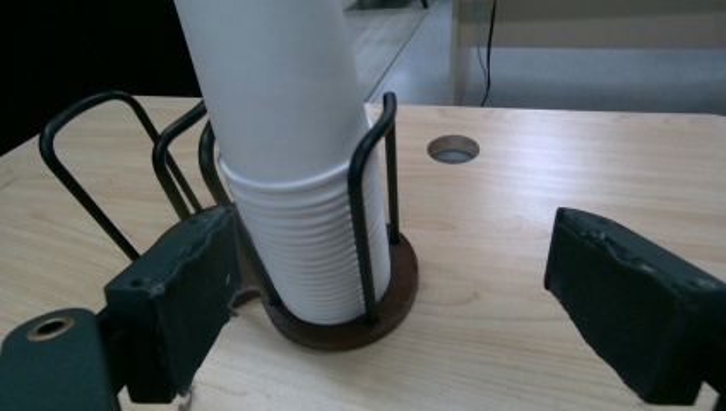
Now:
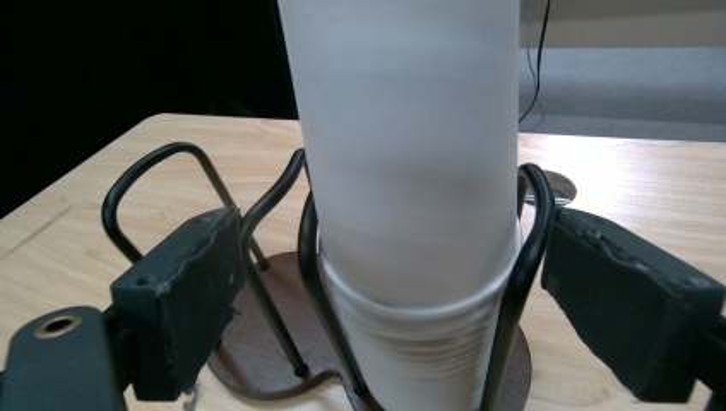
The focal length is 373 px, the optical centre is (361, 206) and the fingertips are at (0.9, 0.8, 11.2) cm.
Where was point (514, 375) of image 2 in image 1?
[402, 284]
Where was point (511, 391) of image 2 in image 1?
[398, 295]
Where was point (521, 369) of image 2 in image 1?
[408, 278]
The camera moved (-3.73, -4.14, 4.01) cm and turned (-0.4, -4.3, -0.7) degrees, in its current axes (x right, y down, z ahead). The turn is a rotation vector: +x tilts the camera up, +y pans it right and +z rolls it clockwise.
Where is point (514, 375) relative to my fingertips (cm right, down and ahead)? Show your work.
Match in image 1: (402, 284)
Lens distortion: small
Corrected for the turn = (402, 284) rotated by (0.4, 4.3, 0.7) degrees = (430, 283)
Shift in y = 283 - 375 = -92 px
Pixels from centre = 283 - 206 = 77 px
Depth = (focal length × move down - pixels from centre × move ahead) / shift = (373 × (-4.14) - 77 × 4.01) / (-92) = (-1544.22 - 308.77) / (-92) = -1852.99 / (-92) = 20.1 cm
Right of the camera ≈ 8.4 cm
Down from the camera ≈ 9.2 cm
From the fingertips = (right, down, depth) - fingertips = (8.4, 9.2, 20.1) - (0.9, 0.8, 11.2) = (7.5, 8.4, 8.9) cm
If I closed now, would that point be between the fingertips? no
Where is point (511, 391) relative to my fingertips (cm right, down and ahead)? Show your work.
Match in image 1: (398, 295)
Lens distortion: small
Corrected for the turn = (398, 295) rotated by (0.4, 4.3, 0.7) degrees = (425, 294)
Shift in y = 294 - 391 = -97 px
Pixels from centre = 294 - 206 = 88 px
Depth = (focal length × move down - pixels from centre × move ahead) / shift = (373 × (-4.14) - 88 × 4.01) / (-97) = (-1544.22 - 352.88) / (-97) = -1897.1 / (-97) = 19.6 cm
Right of the camera = (x - centre x) × depth / focal length = (511 - 361) × 19.6 / 373 = 7.9 cm
Down from the camera = (y - centre y) × depth / focal length = (391 - 206) × 19.6 / 373 = 9.7 cm
From the fingertips = (right, down, depth) - fingertips = (7.9, 9.7, 19.6) - (0.9, 0.8, 11.2) = (7.0, 8.9, 8.4) cm
If I closed now, would that point be between the fingertips? no
